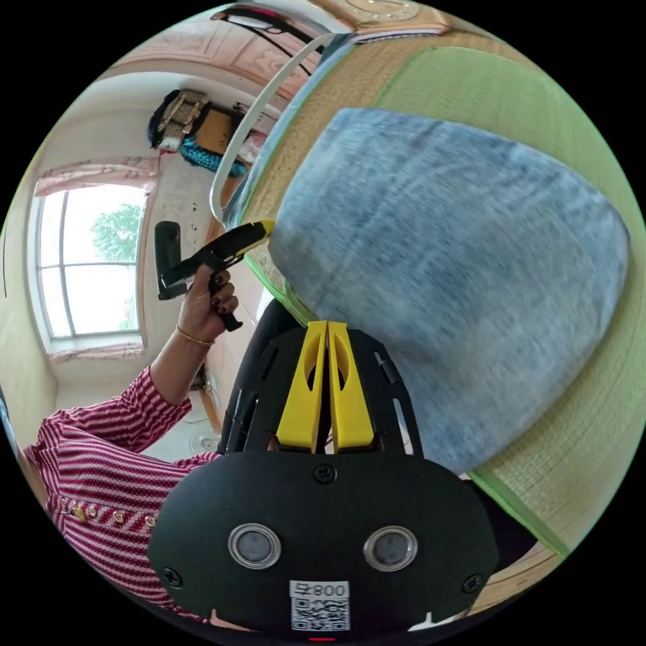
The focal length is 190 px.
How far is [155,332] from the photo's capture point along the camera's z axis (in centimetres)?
279.4

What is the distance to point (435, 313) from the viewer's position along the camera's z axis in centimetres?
17.6

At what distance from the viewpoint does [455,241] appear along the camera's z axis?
147mm

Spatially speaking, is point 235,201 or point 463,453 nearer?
point 463,453

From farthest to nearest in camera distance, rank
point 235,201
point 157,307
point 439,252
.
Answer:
point 157,307 → point 235,201 → point 439,252

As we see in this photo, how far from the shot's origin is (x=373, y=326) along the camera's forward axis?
22.2 centimetres

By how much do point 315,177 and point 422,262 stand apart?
7.93 inches

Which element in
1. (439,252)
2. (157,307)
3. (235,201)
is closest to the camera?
(439,252)

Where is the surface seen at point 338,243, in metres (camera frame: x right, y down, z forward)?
(0.015, -0.107, 0.225)

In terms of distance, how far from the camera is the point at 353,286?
0.226 meters

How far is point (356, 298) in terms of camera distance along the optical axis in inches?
8.93

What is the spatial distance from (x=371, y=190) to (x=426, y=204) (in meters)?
0.068

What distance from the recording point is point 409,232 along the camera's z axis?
0.172 metres

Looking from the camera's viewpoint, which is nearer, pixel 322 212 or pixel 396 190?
pixel 396 190

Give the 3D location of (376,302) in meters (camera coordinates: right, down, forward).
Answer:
(0.058, -0.029, 0.213)

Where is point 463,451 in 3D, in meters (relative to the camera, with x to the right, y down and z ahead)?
(0.170, 0.152, 0.168)

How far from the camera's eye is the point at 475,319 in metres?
0.152

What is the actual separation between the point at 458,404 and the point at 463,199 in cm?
21.8

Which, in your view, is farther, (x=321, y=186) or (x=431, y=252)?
(x=321, y=186)

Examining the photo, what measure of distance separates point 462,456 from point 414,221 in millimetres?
283

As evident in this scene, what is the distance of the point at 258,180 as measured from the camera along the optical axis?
1.550 ft

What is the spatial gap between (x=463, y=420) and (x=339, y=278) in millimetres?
230

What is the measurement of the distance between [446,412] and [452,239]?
0.189 m
